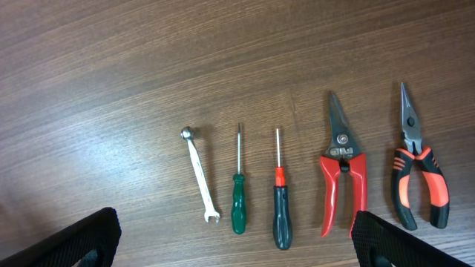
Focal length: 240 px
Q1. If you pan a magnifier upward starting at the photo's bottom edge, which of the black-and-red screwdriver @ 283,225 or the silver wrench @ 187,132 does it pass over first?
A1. The black-and-red screwdriver.

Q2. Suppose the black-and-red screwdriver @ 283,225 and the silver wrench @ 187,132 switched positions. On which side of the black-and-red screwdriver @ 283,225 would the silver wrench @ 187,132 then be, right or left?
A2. Right.

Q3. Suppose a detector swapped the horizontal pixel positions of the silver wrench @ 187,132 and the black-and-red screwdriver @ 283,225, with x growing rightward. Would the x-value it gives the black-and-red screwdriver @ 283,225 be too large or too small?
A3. Too small.

